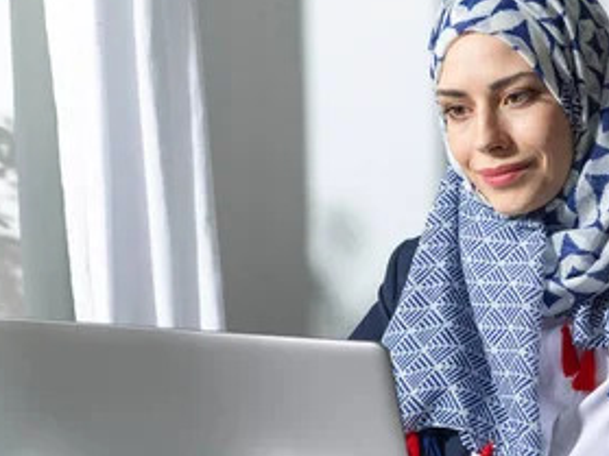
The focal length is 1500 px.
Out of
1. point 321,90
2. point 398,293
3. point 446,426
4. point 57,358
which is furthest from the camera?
point 321,90

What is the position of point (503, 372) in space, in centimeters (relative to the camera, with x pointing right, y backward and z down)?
(22, -165, 16)

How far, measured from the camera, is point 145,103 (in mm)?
2071

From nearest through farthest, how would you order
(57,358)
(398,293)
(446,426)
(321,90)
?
(57,358) < (446,426) < (398,293) < (321,90)

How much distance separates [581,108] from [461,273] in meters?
0.24

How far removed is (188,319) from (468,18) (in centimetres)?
66

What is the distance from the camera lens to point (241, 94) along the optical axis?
2.45 m

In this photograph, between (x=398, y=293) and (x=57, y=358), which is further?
(x=398, y=293)

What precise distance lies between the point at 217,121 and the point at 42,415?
138 centimetres

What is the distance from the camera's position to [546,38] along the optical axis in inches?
67.4

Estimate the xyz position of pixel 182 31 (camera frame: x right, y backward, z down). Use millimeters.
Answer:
(-174, -2178, -281)

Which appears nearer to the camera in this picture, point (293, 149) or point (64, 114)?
point (64, 114)

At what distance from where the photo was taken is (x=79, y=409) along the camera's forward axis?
1093 mm

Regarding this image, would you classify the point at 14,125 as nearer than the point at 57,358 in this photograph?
No

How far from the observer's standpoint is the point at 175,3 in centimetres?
217

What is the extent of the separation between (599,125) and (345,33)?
73 cm

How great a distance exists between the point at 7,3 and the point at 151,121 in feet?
0.85

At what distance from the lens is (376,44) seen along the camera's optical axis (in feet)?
7.82

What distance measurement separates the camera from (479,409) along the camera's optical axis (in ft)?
5.48

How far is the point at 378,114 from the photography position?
7.81 feet

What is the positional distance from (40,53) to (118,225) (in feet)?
1.12

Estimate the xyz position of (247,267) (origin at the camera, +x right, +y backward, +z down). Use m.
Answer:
(-0.09, -2.47, 0.06)

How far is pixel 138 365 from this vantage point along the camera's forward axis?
1048mm
